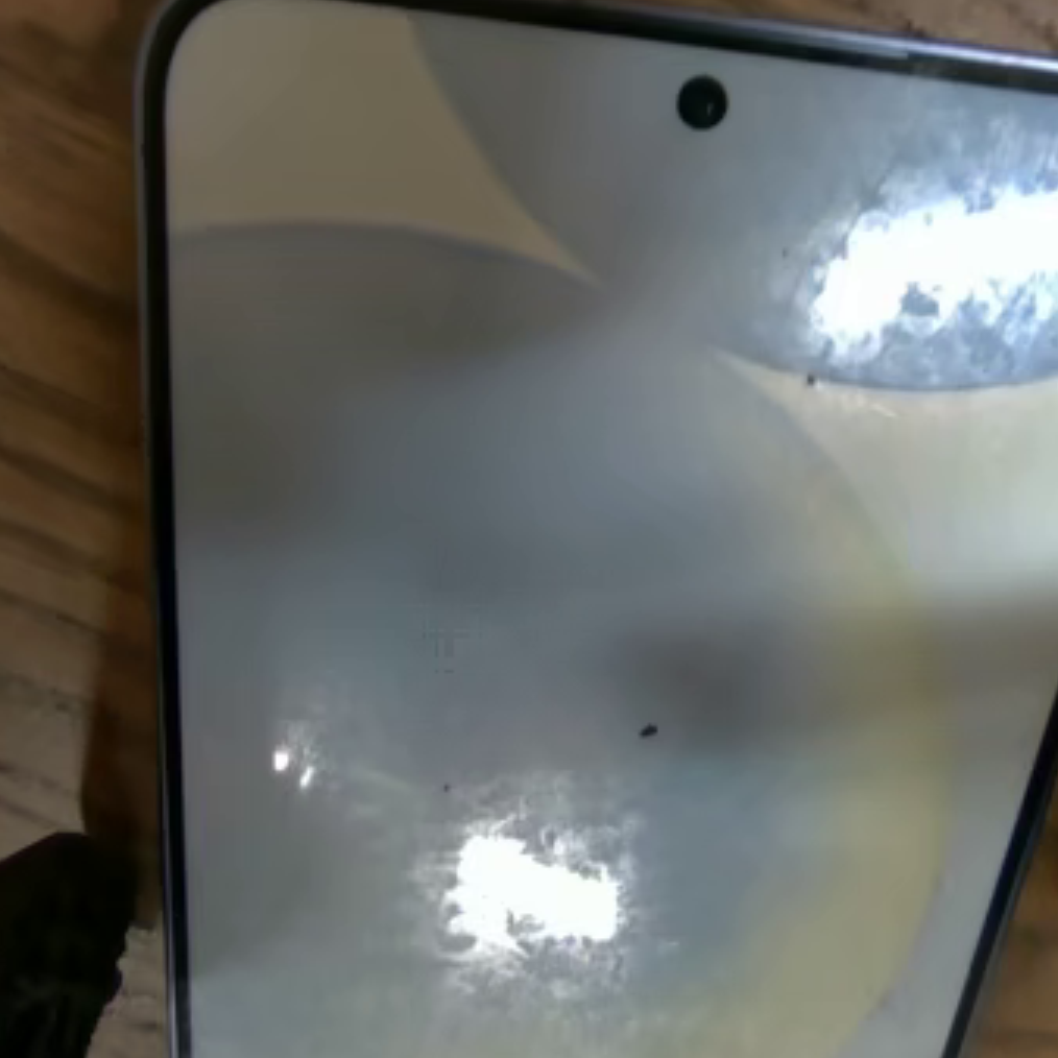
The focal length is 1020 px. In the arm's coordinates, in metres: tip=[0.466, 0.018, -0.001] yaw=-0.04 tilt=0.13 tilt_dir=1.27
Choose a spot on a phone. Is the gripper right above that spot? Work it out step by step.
Phone: at (674, 311)
Spot straight below the gripper: (600, 893)
Offset right in the picture ≈ 0.005 m
Offset up in the picture ≈ 0.054 m
Picture right, in the arm's axes = (cos(yaw), sin(yaw)) = (cos(-0.04), sin(-0.04)) = (0.999, -0.040)
Picture up, in the arm's axes = (-sin(yaw), cos(yaw)) = (0.040, 0.999)
Move = offset right · picture right + offset up · picture up = 0.005 · (0.999, -0.040) + 0.054 · (0.040, 0.999) = (0.007, 0.054) m
Target = tip + move = (0.466, 0.018) + (0.007, 0.054) = (0.473, 0.072) m
Distance to move = √(0.007² + 0.054²) = 0.054 m
Lined up (within 0.02 m)? 0.054 ≥ 0.02, so no
